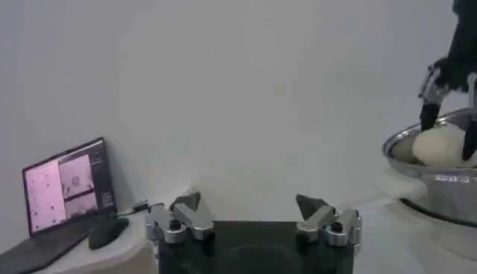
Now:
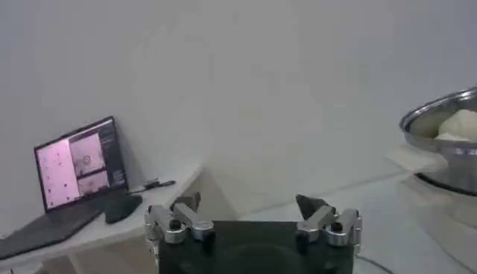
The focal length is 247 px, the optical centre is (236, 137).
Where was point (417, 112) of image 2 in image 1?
[398, 136]
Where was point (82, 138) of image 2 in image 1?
[71, 159]
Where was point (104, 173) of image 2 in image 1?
[93, 194]
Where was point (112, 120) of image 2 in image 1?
[102, 141]
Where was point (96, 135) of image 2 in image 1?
[86, 156]
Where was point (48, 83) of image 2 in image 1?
[40, 103]
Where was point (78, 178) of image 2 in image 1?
[66, 200]
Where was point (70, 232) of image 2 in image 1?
[52, 259]
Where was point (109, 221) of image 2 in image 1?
[93, 246]
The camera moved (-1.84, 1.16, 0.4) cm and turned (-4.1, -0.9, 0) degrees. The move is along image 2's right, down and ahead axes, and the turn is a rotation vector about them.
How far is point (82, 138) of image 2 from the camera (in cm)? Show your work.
Match in image 1: (71, 159)
Lens distortion: small
Without the rotation = (71, 159) rotated by (4.1, 0.9, 0) degrees = (77, 141)
Shift in x = 77 − 82 = -5 px, too small to triangulate
Depth by eye ≈ 85.0 cm
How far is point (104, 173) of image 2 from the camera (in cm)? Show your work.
Match in image 1: (93, 194)
Lens distortion: small
Without the rotation = (93, 194) rotated by (4.1, 0.9, 0) degrees = (100, 175)
Shift in x = 100 − 104 = -4 px, too small to triangulate
Depth by eye ≈ 81.7 cm
